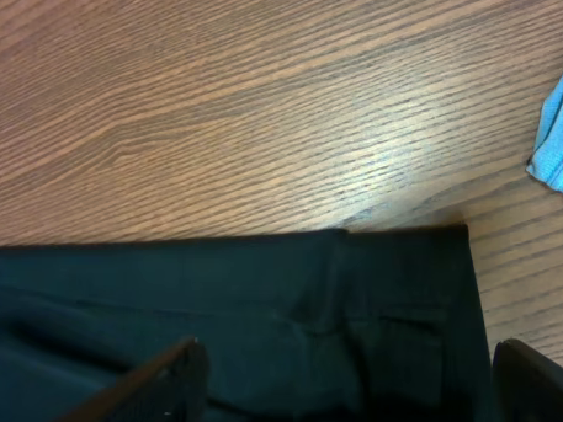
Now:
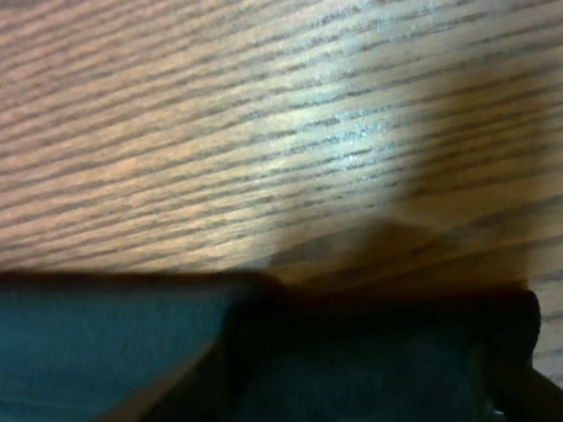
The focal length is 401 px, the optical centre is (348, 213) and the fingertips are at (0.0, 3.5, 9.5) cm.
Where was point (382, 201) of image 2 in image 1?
[394, 188]
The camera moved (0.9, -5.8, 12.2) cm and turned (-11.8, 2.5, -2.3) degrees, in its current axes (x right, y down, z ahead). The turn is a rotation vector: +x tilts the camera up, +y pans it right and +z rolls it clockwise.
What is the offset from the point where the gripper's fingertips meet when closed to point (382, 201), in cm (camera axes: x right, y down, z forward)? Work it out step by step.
In image 1: (394, 188)
Lens distortion: small
Without the rotation = (394, 188) rotated by (11.8, -2.5, 2.3) degrees = (380, 105)
Disparity in y = 105 - 201 = -96 px
Pixels from centre = 105 - 213 = -108 px
Depth = (focal length * move down - pixels from centre * move ahead) / disparity = (401 * (-5.8) - (-108) * 12.2) / (-96) = (-2325.8 - (-1317.6)) / (-96) = -1008.2 / (-96) = 10.5 cm
Right of the camera = (x - centre x) * depth / focal length = (382 - 348) * 10.5 / 401 = 0.9 cm
Down from the camera = (y - centre y) * depth / focal length = (201 - 213) * 10.5 / 401 = -0.3 cm
Offset = (right, down, depth) - fingertips = (0.9, -0.3, 10.5) - (0.0, 3.5, 9.5) = (0.9, -3.8, 1.0) cm
Would closing now pinch that exact spot? no
